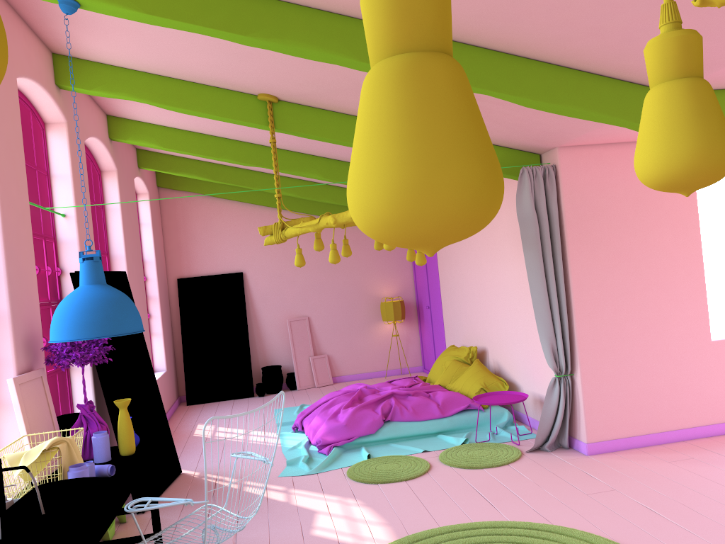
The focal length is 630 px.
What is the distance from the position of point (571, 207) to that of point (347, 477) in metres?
3.33

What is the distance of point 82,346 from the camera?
425 cm

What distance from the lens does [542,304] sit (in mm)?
5999

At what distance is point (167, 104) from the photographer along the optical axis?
5682 mm

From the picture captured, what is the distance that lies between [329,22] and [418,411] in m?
4.67

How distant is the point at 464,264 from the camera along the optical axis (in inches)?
352

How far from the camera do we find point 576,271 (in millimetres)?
5948

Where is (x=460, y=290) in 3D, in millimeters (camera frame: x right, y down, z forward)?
(1439, 169, 9215)

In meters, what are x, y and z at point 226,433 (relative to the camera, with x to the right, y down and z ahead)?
(-1.81, 2.06, 8.35)

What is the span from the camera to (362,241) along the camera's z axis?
38.5ft

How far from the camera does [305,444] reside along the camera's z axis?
718 centimetres

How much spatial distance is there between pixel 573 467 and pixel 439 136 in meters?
5.88

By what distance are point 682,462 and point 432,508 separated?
2.31 m

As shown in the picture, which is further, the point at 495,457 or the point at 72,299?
the point at 495,457

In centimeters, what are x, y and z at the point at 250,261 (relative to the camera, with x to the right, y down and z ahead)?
(-202, -33, 1139)

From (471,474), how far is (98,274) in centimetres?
375

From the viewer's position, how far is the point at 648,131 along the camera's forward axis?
0.69 meters

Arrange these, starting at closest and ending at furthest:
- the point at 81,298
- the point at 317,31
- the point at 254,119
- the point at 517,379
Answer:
1. the point at 81,298
2. the point at 317,31
3. the point at 254,119
4. the point at 517,379

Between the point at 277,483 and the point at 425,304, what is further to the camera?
the point at 425,304

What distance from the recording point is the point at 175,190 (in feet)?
36.7

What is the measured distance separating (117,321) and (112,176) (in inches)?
191

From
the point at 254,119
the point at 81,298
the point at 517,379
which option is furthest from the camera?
the point at 517,379

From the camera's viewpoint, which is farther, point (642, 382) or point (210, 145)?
point (210, 145)
